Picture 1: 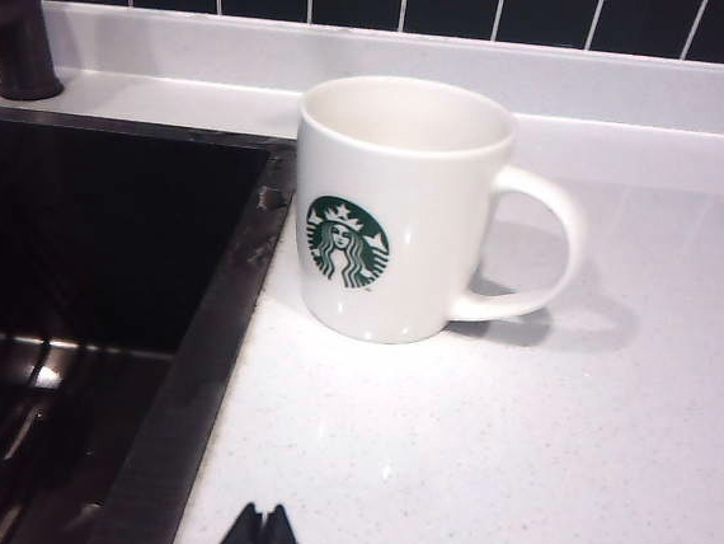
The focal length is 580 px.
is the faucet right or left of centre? left
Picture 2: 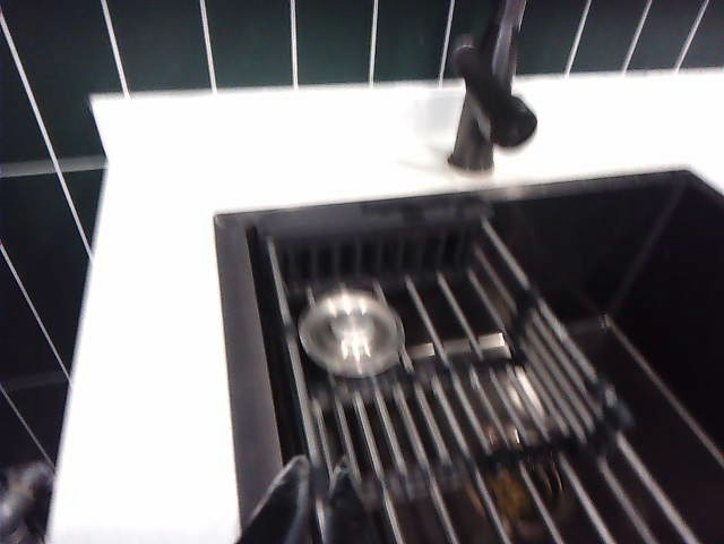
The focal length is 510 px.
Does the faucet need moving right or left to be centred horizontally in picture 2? left
